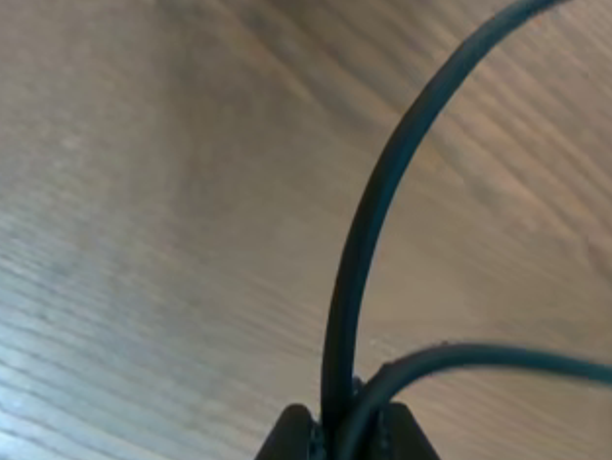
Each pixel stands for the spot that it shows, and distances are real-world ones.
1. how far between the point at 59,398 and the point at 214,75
141 mm
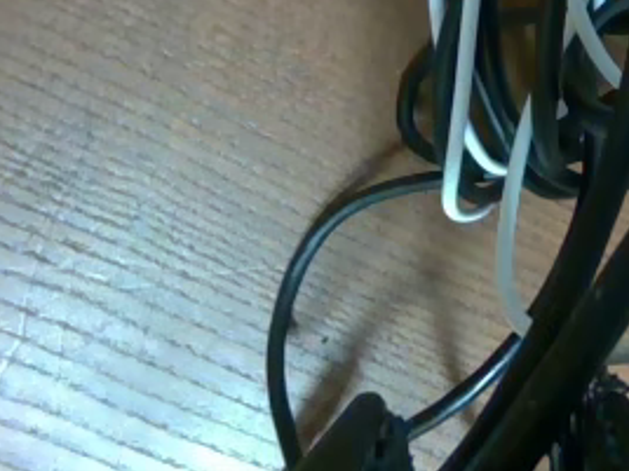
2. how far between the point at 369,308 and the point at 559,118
83 mm
